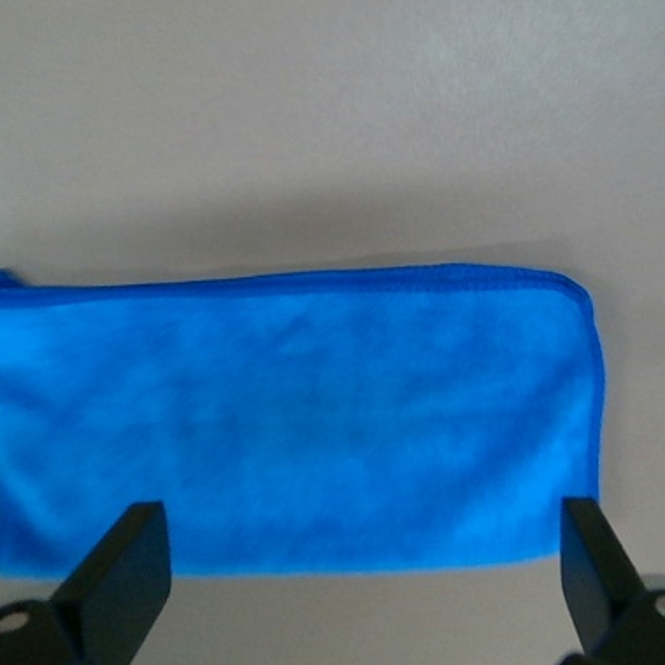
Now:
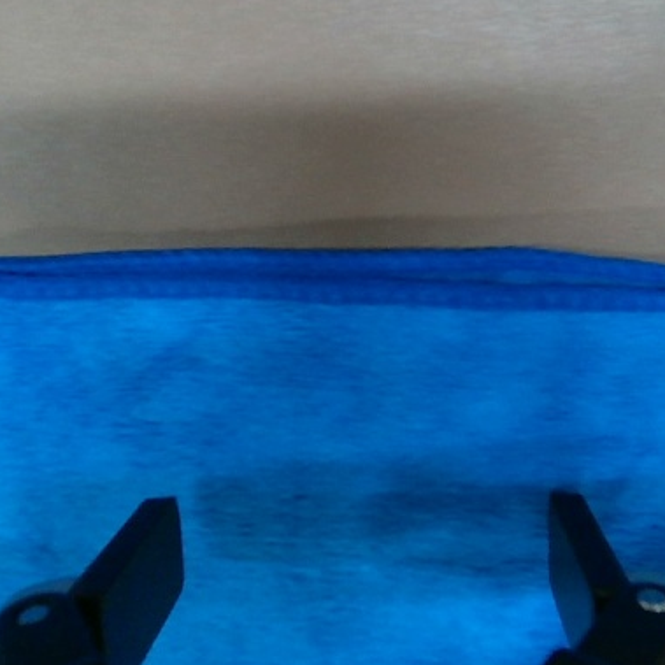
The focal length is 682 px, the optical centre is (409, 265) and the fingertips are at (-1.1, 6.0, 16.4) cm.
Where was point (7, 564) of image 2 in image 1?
[213, 434]
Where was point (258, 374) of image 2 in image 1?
[339, 327]
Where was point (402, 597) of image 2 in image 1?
[410, 435]
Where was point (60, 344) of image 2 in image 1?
[246, 318]
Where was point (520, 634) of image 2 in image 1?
[468, 454]
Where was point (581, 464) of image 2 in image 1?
[490, 363]
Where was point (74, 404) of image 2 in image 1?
[252, 347]
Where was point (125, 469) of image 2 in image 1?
[274, 380]
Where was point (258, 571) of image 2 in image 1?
[340, 427]
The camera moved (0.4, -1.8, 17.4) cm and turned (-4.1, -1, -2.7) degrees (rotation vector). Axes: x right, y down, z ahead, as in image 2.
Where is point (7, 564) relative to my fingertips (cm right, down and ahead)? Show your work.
In image 1: (213, 434)
Lens distortion: small
With the camera's turn undone = (213, 434) rotated by (4.1, 1, 2.7) degrees = (222, 373)
Shift in x = 222 - 7 = 215 px
Pixels from centre = 222 - 409 = -187 px
Depth = (focal length × move right - pixels from centre × move ahead) / shift = (682 × 0.4 - (-187) × 17.4) / 215 = (272.8 - (-3253.8)) / 215 = 3526.6 / 215 = 16.4 cm
Right of the camera ≈ -9.8 cm
Down from the camera ≈ 7.3 cm
From the fingertips = (right, down, depth) - fingertips = (-9.8, 7.3, 16.4) - (-1.1, 6.0, 16.4) = (-8.7, 1.3, 0.0) cm
If I closed now, would that point be between the fingertips? no
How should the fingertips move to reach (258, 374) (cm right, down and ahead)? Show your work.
In image 1: (339, 327)
Lens distortion: small
With the camera's turn undone = (339, 327) rotated by (4.1, 1, 2.7) degrees = (350, 275)
Shift in y = 275 - 374 = -99 px
Pixels from centre = 275 - 265 = 10 px
Depth = (focal length × move down - pixels from centre × move ahead) / shift = (682 × (-1.8) - 10 × 17.4) / (-99) = (-1227.6 - 174) / (-99) = -1401.6 / (-99) = 14.2 cm
Right of the camera = (x - centre x) × depth / focal length = (258 - 409) × 14.2 / 682 = -3.1 cm
Down from the camera = (y - centre y) × depth / focal length = (374 - 265) × 14.2 / 682 = 2.3 cm
From the fingertips = (right, down, depth) - fingertips = (-3.1, 2.3, 14.2) - (-1.1, 6.0, 16.4) = (-2.0, -3.7, -2.2) cm
If I closed now, would that point be between the fingertips? no
